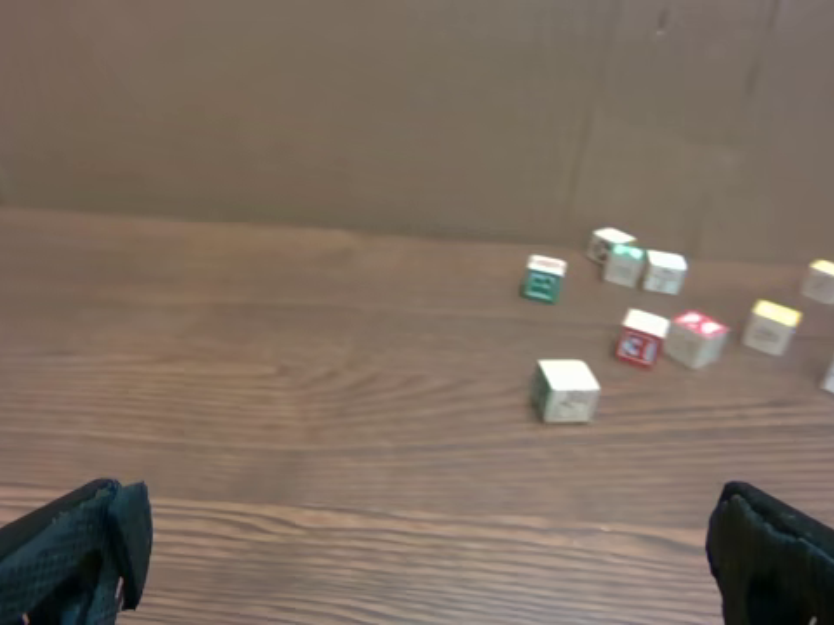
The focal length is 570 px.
**How far does the letter cube @ (643,327) sit from the gripper fingertips? [cm] Format: JSON**
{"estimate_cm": 36.9}

